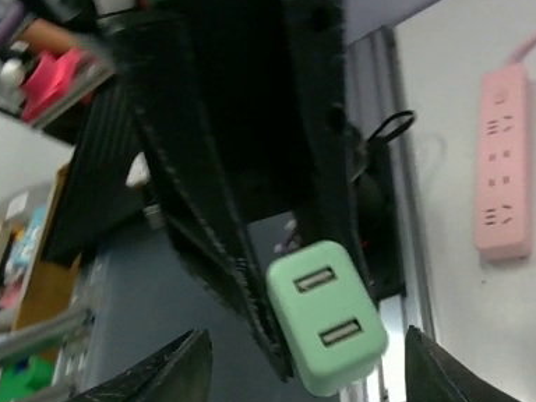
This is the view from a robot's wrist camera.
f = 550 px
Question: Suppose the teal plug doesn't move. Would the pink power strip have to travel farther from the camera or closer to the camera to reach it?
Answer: closer

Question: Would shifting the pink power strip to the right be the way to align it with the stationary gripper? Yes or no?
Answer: no

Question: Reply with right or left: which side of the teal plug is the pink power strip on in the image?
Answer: right

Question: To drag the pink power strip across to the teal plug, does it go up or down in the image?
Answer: down

